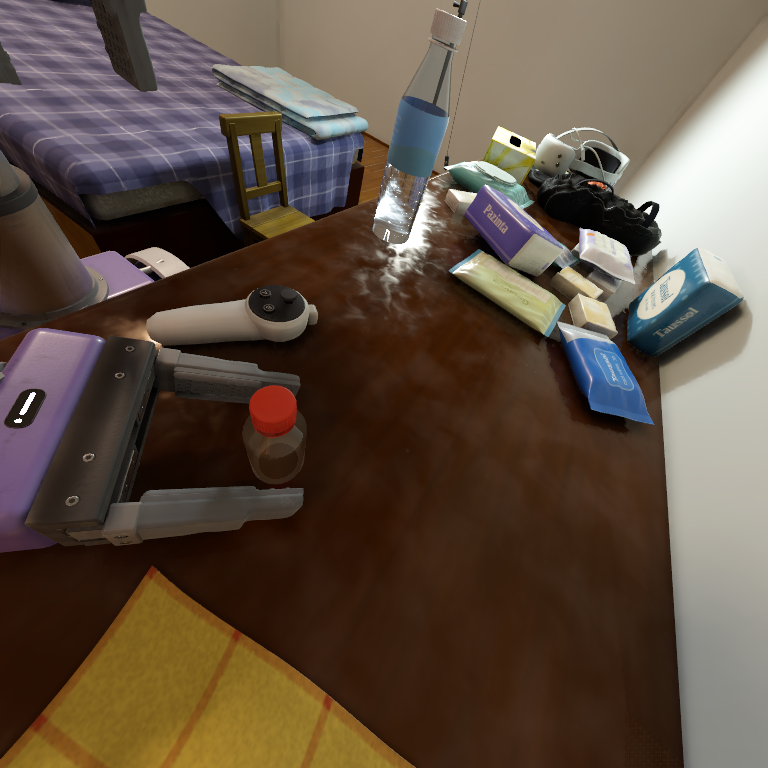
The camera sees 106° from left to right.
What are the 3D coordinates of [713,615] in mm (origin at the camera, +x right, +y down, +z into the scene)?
(244, 172, 214)

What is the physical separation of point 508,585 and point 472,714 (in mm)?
75

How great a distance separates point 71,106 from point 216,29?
8.116 ft

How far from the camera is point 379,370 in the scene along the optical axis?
0.299m

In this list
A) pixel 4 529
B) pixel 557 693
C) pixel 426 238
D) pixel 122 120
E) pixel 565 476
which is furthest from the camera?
pixel 122 120

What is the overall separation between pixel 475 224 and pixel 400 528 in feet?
1.663

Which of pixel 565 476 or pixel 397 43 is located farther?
pixel 397 43

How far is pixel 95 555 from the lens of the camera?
0.166 metres

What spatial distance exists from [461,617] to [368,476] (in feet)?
0.367

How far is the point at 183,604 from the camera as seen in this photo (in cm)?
16.2

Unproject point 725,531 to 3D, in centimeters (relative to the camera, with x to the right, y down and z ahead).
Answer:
(28.4, 12.3, 24.0)

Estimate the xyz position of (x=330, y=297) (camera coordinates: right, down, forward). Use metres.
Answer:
(-0.064, -0.103, 0.343)

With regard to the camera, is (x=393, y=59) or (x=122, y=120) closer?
(x=122, y=120)

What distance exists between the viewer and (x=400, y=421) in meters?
0.270

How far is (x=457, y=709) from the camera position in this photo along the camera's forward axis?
168mm

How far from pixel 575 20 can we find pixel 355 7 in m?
1.682

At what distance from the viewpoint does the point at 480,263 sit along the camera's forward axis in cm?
45.1

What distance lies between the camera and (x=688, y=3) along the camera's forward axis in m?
1.558

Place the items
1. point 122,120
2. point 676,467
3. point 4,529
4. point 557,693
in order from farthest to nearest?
point 122,120 > point 676,467 > point 557,693 > point 4,529

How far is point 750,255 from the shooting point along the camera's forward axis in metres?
0.427

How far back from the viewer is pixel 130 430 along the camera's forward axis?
5.56 inches

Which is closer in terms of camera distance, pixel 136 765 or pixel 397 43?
pixel 136 765

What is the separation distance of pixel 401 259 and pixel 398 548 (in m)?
0.379
